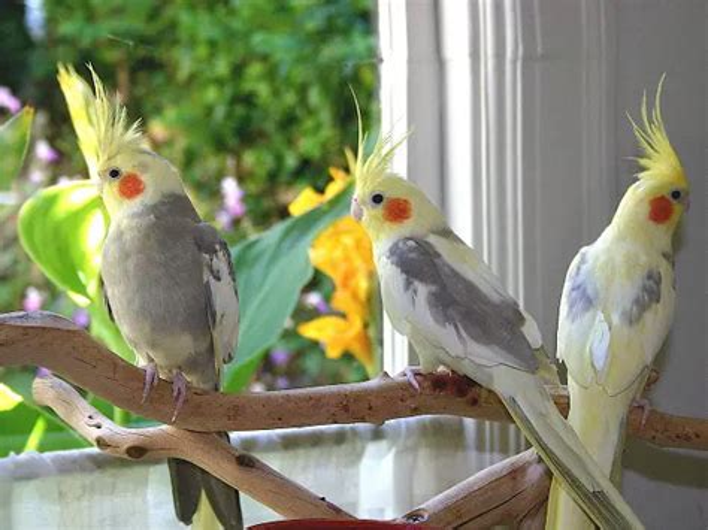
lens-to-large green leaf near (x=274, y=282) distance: 138.6 centimeters
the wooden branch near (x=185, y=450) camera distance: 114.3 centimeters
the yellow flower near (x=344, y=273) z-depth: 140.4 centimeters
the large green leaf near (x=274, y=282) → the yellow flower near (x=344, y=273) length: 5.4 centimeters
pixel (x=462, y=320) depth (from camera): 115.0 centimeters
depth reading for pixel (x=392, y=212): 117.3 centimeters
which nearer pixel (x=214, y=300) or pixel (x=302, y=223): pixel (x=214, y=300)
